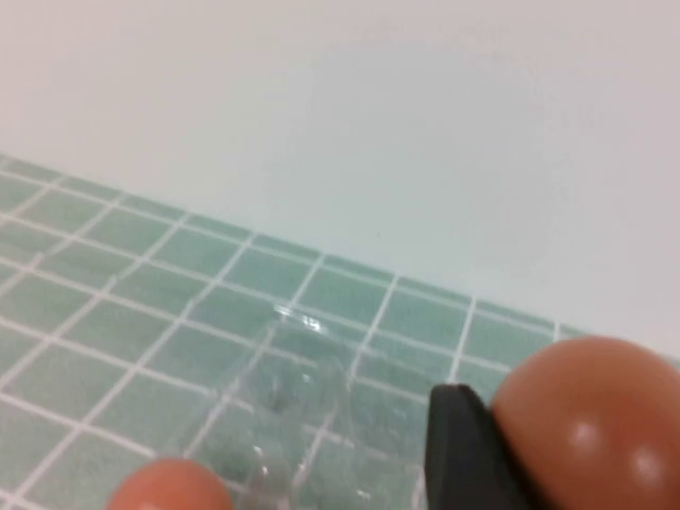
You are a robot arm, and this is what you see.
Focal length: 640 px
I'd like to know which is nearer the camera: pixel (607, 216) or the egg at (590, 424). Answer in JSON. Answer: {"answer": "egg at (590, 424)"}
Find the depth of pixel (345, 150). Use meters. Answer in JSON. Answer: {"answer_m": 0.357}
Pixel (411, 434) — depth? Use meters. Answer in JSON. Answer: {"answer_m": 0.294}
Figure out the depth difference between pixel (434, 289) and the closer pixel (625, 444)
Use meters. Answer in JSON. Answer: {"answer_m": 0.282}
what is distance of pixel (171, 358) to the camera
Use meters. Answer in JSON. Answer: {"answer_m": 0.313}
